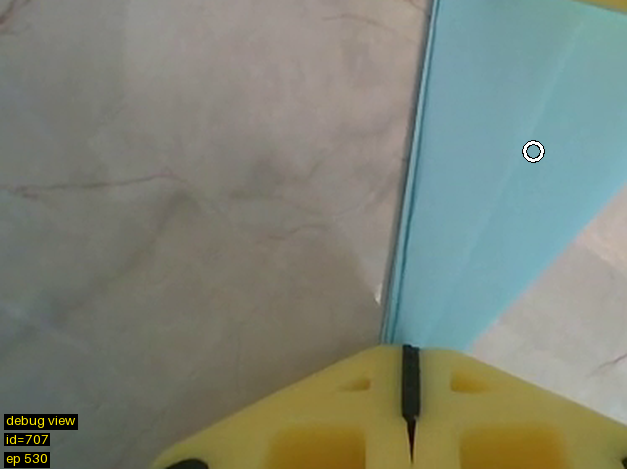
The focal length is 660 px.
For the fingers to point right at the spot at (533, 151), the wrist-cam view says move up.
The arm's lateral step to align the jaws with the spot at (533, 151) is 0.020 m right.
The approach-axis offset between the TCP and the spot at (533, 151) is 0.025 m.
